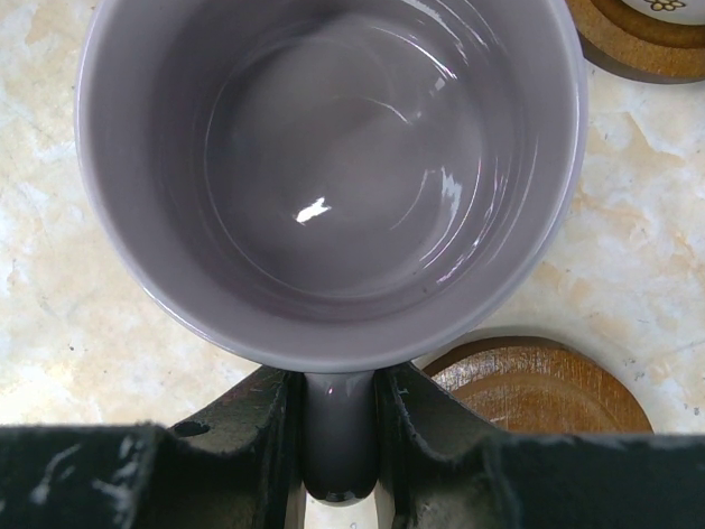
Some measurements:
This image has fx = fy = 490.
In camera coordinates, point 497,282 has a depth of 8.8 cm.
The estimated distance from point 345,102 to point 387,386 is 7.8 cm.
Point 562,426 appears at a camera distance of 18.2 cm.
The distance between the lens and point 387,386 is 9.6 cm.
Looking at point 364,419 and point 345,102, what sits nearer the lens is point 364,419.
The estimated distance from point 364,419 to point 370,483 is 1.7 cm.
Taking depth into account, point 155,261 and point 497,282 are 6.3 cm apart.
The distance from the camera to point 370,483 is 10.6 cm.
